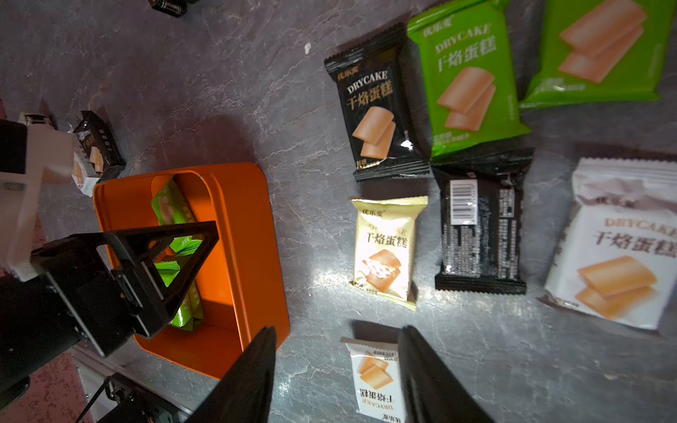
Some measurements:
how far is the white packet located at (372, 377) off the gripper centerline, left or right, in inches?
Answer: Right: 1.2in
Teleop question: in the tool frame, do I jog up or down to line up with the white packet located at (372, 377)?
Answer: Down
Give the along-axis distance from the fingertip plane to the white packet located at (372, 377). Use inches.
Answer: Approx. 2.4in
